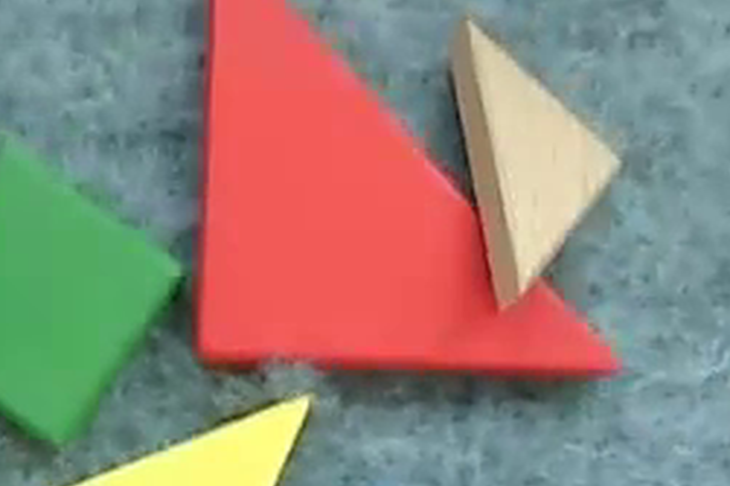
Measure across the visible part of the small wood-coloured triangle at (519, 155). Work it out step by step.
True span: about 2.1 cm
Edges: (468, 166), (599, 140)
Span in the image = sqrt((599 - 468)^2 + (166 - 140)^2) = 134 px
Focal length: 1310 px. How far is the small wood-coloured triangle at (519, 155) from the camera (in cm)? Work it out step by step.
Depth = focal length * true span / span in the image = 1310 * 2.1 / 134 = 20.5 cm
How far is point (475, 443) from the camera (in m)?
0.21
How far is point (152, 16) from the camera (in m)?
0.22
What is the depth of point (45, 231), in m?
0.21
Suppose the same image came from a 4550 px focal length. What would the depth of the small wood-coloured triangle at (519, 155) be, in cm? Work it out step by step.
Depth = focal length * true span / span in the image = 4550 * 2.1 / 134 = 71.3 cm
